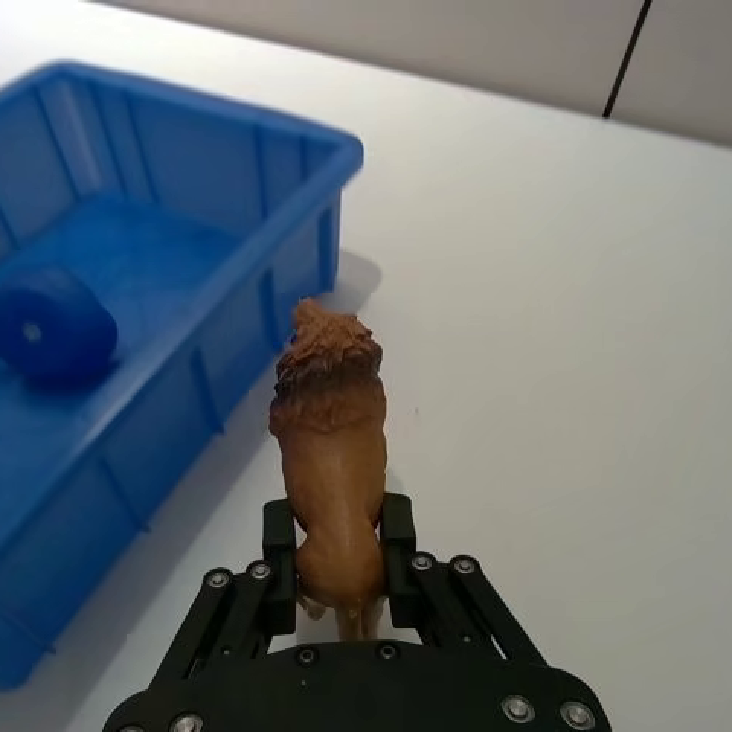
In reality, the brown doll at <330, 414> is 28mm wide.
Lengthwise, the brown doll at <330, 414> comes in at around 80mm.
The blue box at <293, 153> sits 265mm from the camera.
